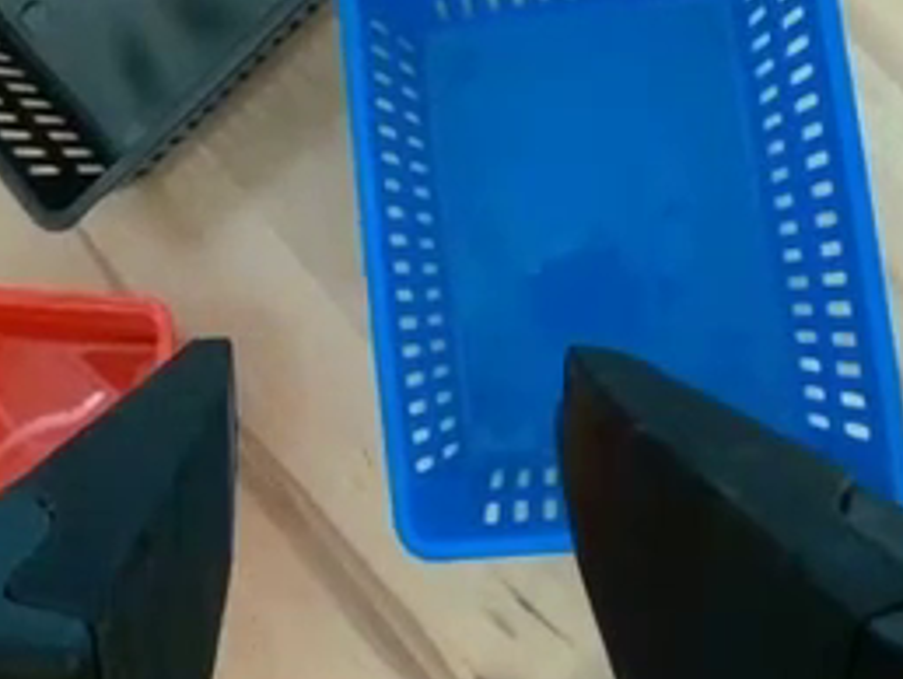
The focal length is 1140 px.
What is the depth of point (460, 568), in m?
0.33
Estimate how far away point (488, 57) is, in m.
0.33
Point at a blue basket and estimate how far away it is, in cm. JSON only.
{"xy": [628, 197], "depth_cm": 32.2}
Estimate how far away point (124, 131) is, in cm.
35.8
